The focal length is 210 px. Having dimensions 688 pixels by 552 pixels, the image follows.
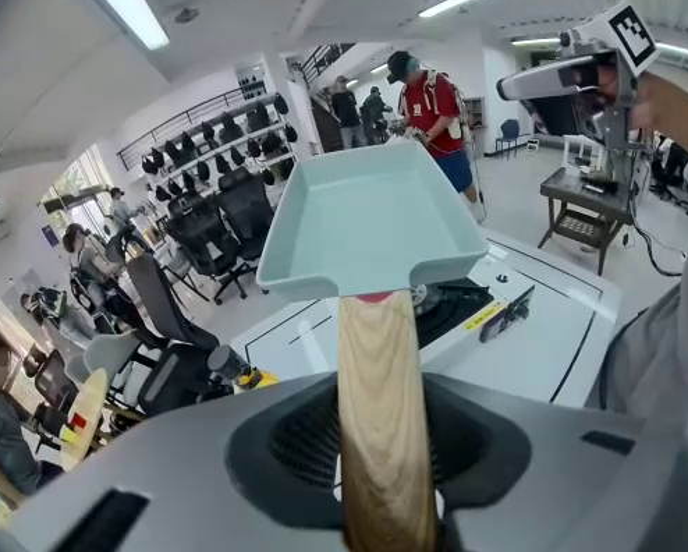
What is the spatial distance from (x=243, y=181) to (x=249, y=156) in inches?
33.42

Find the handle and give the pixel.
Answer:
[378,418]

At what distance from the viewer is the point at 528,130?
3.487 meters

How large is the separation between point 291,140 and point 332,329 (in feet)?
9.537

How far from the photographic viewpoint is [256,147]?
7.966 ft

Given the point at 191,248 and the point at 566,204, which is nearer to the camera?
the point at 566,204

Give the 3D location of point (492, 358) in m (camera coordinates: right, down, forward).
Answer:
(0.248, 0.145, 0.291)

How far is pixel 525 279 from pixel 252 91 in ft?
31.460

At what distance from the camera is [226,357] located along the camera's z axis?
0.213 meters

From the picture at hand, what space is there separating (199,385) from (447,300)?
4.199 feet

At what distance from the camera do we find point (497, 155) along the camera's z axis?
11.192ft

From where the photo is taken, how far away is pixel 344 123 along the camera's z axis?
3208 millimetres

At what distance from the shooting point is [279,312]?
0.565m

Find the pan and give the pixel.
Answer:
[371, 218]

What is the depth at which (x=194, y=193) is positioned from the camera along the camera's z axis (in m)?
1.629

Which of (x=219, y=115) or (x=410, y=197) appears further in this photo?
(x=219, y=115)

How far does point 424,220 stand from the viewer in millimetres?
152

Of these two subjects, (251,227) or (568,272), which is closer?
(568,272)

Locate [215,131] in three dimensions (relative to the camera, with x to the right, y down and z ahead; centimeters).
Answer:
(-172.6, -182.9, 223.8)
